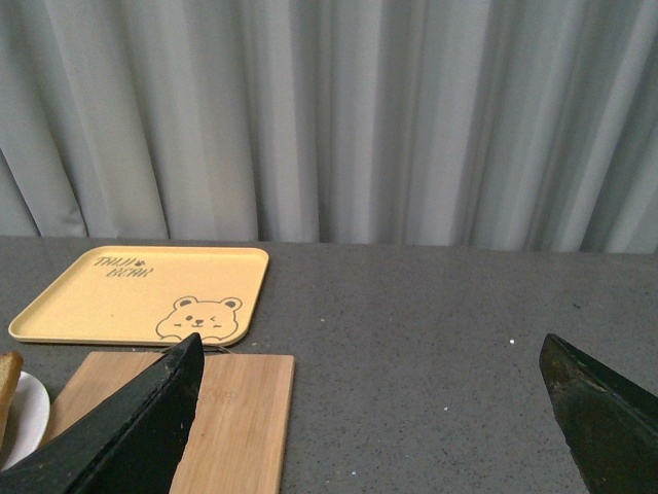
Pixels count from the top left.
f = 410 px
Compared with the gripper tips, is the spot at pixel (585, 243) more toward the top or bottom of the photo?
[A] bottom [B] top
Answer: [B] top
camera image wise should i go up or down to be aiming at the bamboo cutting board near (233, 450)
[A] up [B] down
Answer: [B] down
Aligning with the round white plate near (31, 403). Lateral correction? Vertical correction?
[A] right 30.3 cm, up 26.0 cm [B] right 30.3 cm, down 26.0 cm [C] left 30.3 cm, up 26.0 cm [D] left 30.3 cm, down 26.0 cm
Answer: [D] left 30.3 cm, down 26.0 cm
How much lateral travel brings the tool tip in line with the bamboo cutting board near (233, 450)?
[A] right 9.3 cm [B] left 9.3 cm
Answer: [B] left 9.3 cm
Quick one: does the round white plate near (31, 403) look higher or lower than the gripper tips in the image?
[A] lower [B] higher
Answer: [A] lower
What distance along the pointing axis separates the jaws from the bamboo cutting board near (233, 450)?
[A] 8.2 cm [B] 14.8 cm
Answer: [B] 14.8 cm
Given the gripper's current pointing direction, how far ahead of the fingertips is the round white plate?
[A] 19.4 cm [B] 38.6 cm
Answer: [A] 19.4 cm
